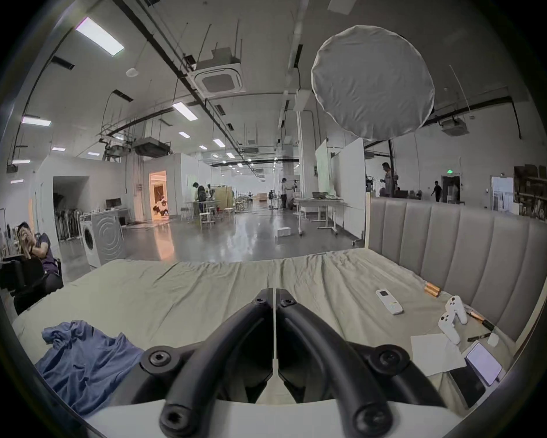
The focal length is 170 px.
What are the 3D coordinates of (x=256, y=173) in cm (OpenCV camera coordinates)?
(-76.5, -199.0, 709.1)

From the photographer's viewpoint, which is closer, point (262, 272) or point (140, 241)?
point (262, 272)

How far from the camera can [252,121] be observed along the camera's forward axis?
6.779 m

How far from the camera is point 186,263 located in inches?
36.34

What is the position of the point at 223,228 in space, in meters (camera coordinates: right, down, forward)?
(-1.398, 0.259, 4.488)

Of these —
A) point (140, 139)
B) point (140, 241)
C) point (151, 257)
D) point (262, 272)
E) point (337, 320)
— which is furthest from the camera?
point (140, 139)

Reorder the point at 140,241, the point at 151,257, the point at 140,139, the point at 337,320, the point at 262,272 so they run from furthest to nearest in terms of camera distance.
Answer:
the point at 140,139 > the point at 140,241 > the point at 151,257 > the point at 262,272 > the point at 337,320

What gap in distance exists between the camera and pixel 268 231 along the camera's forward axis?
3.868 meters

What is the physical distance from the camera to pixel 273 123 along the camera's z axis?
6.910m

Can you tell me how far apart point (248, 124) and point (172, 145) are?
3766 millimetres

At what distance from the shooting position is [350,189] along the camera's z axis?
2.944m

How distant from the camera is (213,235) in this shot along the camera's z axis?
3.771m

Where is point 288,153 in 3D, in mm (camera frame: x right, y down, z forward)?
(695, -2997, 7165)

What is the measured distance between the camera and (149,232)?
4224mm

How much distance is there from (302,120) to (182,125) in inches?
203.64

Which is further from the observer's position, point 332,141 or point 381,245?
point 332,141

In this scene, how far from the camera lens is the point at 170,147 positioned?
627.5cm

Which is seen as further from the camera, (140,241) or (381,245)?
(140,241)

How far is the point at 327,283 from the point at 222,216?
603.0 centimetres

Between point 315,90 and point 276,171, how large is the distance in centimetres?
637.7

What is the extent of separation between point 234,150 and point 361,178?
6.523m

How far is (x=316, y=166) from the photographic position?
18.675ft

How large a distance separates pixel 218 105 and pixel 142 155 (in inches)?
154.99
